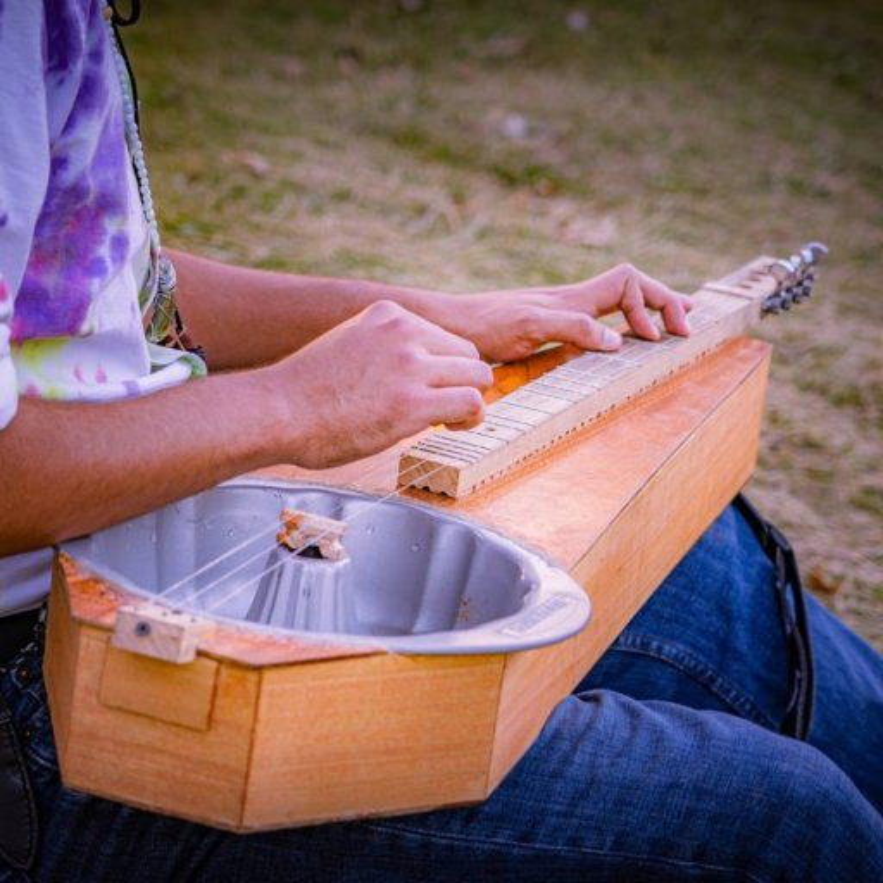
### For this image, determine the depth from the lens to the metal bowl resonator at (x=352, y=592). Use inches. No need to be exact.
around 43 in

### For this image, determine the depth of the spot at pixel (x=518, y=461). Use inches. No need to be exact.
around 47 in

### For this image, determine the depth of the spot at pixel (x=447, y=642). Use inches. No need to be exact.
around 39 in

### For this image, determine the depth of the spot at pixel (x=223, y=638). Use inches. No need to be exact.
around 38 in

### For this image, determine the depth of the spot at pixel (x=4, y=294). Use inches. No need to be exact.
around 38 in

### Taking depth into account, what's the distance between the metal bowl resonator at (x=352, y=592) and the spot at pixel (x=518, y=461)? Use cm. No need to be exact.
around 14 cm

